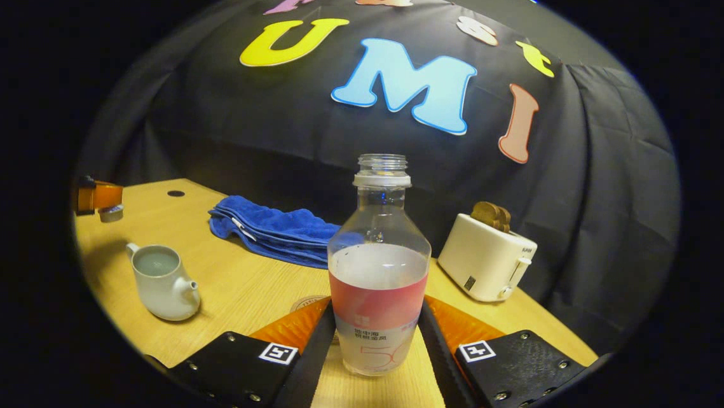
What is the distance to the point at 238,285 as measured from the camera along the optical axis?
0.679 feet

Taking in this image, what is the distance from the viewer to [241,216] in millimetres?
340

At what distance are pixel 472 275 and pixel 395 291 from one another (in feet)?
1.084

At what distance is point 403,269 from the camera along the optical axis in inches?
3.65

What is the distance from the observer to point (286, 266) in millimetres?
294

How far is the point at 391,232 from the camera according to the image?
100 mm

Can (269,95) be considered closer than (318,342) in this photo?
No

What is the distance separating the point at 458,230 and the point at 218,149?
0.730m

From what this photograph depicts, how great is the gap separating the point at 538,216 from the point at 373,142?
23.05 inches

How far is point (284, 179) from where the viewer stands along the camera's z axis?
1.694ft

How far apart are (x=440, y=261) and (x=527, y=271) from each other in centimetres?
40.8

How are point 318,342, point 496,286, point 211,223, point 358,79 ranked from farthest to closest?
point 358,79 > point 211,223 > point 496,286 > point 318,342

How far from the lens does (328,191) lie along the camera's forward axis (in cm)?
51.1

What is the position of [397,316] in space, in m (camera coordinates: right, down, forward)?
(0.018, 0.067, 0.093)

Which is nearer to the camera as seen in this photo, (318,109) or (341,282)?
(341,282)

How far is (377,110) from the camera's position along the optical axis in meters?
0.466

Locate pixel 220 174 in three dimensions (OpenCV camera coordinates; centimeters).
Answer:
(-44.1, -10.9, 52.4)
